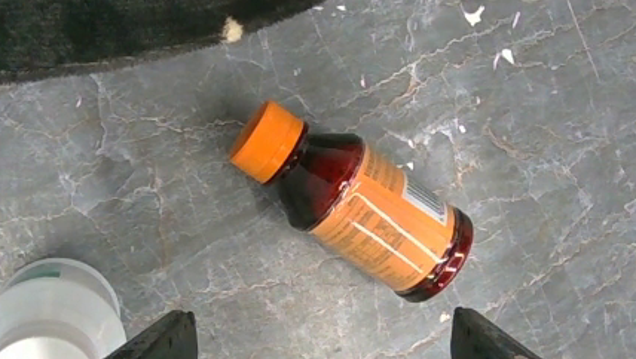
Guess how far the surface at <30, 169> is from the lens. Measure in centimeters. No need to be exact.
Depth: 25 centimeters.

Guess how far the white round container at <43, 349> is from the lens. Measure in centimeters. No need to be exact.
Depth: 16 centimeters.

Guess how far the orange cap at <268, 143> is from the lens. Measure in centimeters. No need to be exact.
Depth: 24 centimeters.

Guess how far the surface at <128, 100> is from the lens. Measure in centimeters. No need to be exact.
Depth: 26 centimeters.

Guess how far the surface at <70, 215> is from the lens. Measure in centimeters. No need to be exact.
Depth: 25 centimeters.

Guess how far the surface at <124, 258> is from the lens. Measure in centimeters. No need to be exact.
Depth: 26 centimeters.

